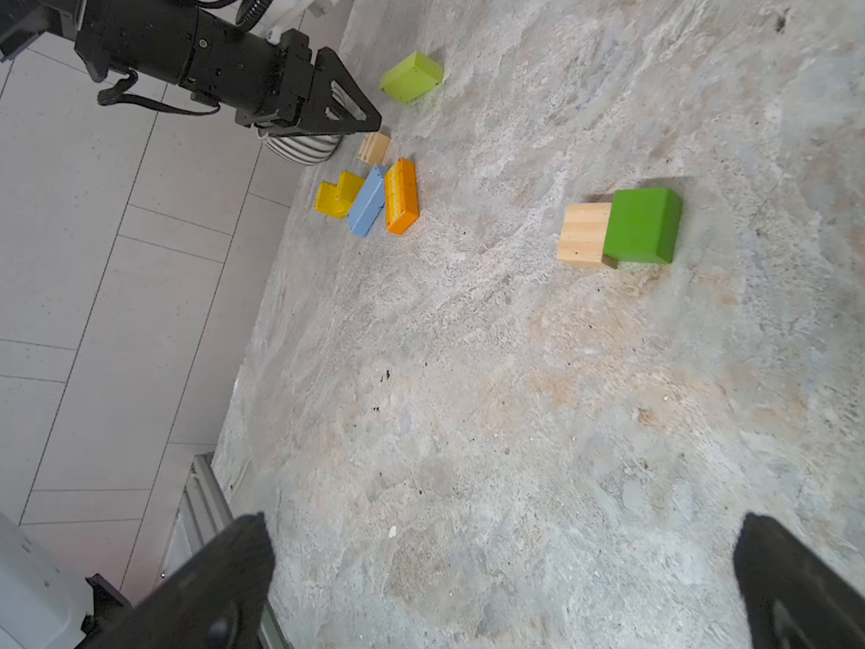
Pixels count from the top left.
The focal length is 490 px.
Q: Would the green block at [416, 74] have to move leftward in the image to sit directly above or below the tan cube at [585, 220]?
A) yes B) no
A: B
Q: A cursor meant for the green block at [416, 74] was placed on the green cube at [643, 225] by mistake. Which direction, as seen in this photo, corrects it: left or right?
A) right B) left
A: B
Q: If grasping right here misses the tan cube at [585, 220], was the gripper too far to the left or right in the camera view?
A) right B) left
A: B
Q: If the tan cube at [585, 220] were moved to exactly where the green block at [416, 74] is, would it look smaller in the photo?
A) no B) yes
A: B
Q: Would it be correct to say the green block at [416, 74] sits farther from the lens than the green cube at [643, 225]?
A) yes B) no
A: A
